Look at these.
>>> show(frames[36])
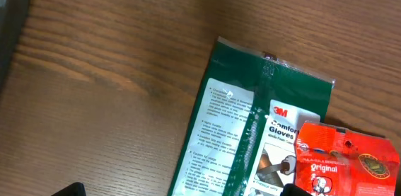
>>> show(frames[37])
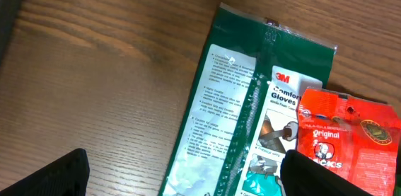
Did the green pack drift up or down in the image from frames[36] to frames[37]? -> up
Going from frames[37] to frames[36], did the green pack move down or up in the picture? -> down
